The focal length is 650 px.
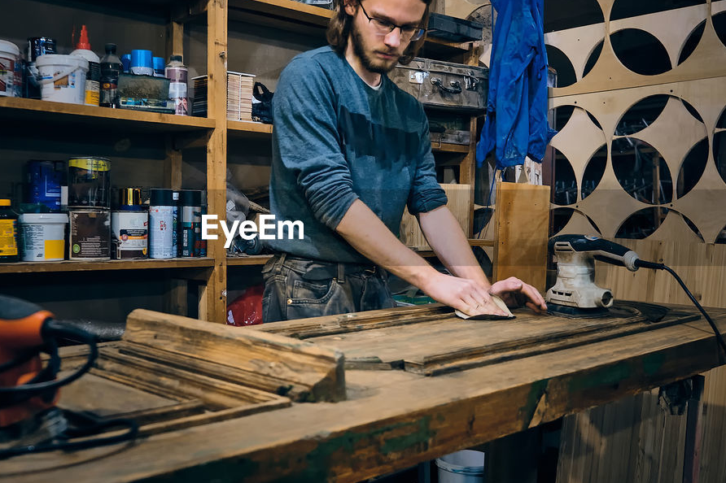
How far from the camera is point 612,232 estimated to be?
9.39 feet

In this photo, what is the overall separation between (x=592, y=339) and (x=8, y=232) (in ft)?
5.42

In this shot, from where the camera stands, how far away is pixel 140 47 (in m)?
2.56

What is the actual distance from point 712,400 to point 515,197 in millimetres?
1097

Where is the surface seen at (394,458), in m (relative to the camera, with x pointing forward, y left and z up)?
(0.73, -0.03, -0.24)

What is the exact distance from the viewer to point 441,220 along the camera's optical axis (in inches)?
72.0

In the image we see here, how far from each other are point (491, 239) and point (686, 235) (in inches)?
32.5

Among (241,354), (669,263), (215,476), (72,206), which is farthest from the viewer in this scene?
(669,263)

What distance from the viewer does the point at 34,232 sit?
1972mm

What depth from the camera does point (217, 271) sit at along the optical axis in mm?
2327

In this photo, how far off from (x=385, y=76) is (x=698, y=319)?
0.97 m

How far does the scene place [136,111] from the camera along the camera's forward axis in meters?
2.14

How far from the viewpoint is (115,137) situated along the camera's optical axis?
2.47 meters

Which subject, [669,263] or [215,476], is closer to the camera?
[215,476]

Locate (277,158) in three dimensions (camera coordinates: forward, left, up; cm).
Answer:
(159, 21, 21)

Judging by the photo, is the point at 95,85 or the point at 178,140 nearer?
the point at 95,85

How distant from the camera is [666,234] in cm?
268

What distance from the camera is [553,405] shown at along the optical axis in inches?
37.3

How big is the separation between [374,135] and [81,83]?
1.06 m

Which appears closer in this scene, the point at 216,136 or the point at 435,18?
the point at 216,136

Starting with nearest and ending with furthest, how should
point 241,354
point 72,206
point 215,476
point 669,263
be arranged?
1. point 215,476
2. point 241,354
3. point 72,206
4. point 669,263

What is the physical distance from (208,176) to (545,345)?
1497 mm

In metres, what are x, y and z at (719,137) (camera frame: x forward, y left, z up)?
(7.12, -3.81, 1.12)
